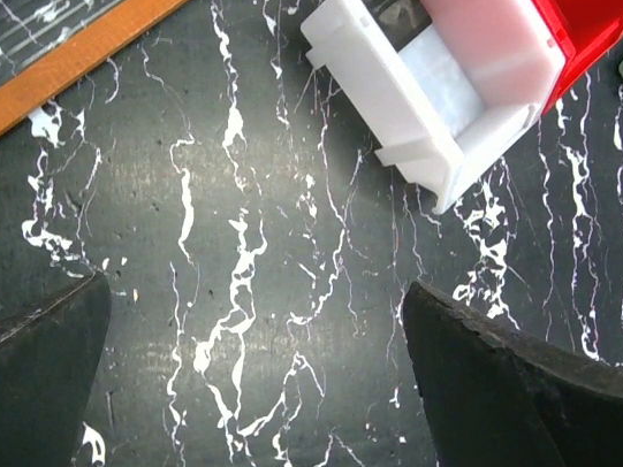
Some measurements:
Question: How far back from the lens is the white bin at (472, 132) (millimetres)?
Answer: That's 404 mm.

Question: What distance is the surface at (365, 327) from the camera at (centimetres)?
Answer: About 39.1 cm from the camera.

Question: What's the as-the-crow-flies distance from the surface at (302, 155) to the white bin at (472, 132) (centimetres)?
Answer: ~14.0 cm

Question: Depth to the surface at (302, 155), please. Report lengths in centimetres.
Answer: 36.7 cm from the camera.

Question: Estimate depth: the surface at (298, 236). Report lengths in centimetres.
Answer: 36.8 cm, roughly.

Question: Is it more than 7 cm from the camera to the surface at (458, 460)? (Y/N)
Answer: Y

